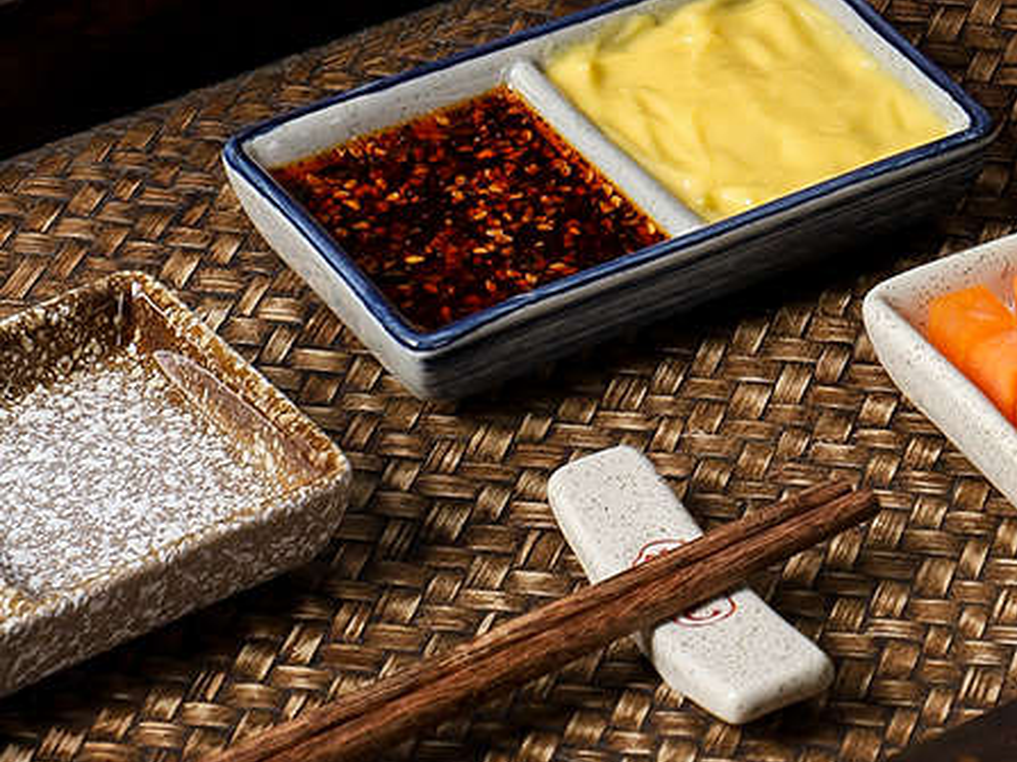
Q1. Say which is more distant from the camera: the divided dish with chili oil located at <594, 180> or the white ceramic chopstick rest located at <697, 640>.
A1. The divided dish with chili oil

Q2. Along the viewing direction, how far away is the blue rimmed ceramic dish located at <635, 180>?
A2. Roughly 69.0cm

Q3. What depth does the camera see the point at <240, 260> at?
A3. Roughly 68.9cm

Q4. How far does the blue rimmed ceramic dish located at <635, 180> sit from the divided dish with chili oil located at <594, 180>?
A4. Roughly 0.9cm

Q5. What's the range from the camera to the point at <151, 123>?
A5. Roughly 72.0cm

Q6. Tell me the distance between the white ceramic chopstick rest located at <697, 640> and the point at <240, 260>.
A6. Roughly 13.7cm

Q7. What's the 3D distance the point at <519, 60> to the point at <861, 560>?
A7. Roughly 13.9cm

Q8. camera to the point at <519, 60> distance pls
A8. Roughly 71.8cm

